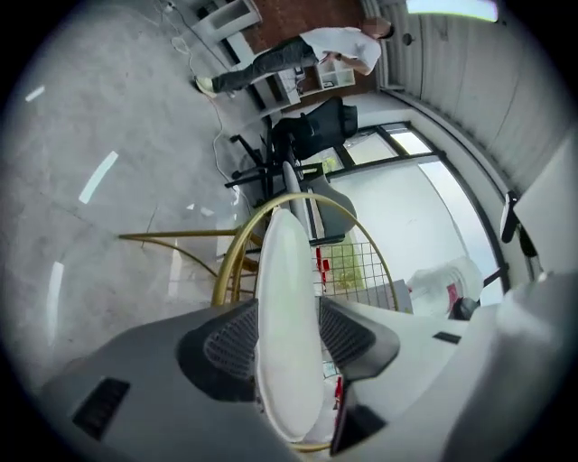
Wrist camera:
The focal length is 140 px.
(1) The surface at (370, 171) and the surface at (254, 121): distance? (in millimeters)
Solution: Roughly 1695 mm.
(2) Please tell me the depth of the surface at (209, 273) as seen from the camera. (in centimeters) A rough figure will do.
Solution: I'd say 58 cm.
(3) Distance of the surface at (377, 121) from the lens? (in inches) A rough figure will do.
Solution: About 63 in from the camera.
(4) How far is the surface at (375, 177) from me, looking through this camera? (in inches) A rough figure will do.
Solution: Somewhere near 57 in.
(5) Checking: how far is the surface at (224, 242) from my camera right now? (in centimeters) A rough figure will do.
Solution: The camera is 72 cm from the surface at (224, 242).
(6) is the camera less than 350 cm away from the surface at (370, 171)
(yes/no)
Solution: Yes
